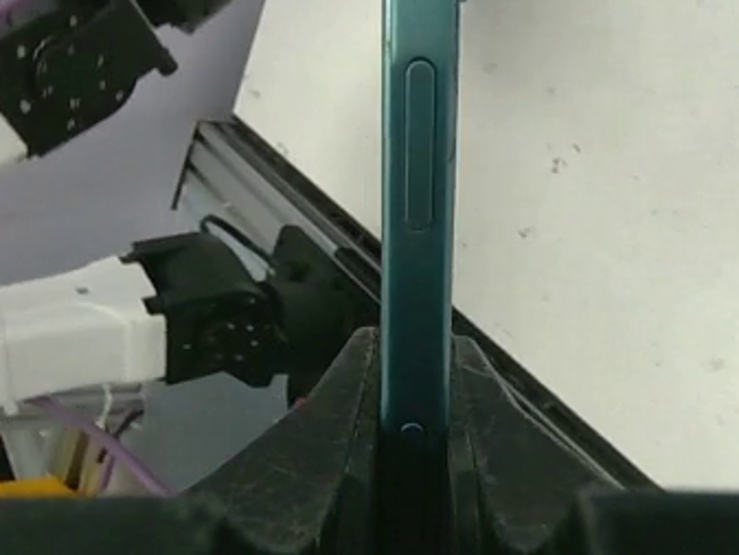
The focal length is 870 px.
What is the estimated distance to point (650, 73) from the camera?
0.418m

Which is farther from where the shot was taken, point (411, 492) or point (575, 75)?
point (575, 75)

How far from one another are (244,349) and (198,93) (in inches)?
13.67

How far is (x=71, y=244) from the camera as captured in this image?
0.805 metres

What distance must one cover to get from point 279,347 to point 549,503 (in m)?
0.482

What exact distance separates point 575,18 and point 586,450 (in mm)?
231

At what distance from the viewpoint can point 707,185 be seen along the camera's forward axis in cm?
39.1

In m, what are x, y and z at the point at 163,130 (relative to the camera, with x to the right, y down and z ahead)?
(-0.186, -0.134, 0.796)

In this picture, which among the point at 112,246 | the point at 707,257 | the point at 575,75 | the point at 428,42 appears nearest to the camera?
the point at 428,42

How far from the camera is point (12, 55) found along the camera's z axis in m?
0.365

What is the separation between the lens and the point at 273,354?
548 mm

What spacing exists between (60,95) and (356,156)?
0.872 feet

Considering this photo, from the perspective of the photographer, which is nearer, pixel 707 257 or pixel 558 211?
pixel 707 257

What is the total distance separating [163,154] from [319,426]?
0.746 m

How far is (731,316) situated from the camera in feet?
1.247

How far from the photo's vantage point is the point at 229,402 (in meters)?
0.746

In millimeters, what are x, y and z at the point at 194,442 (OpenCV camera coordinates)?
(-156, 147, 796)

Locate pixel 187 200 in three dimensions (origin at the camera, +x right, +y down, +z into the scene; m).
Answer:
(-0.169, -0.073, 0.821)

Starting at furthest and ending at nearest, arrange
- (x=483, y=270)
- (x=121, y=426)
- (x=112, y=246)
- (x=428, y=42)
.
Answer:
(x=121, y=426) → (x=112, y=246) → (x=483, y=270) → (x=428, y=42)

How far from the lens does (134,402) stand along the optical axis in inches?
34.66

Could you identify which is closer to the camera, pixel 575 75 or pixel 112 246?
pixel 575 75

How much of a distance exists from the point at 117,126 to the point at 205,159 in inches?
3.16

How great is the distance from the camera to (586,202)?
0.449 meters
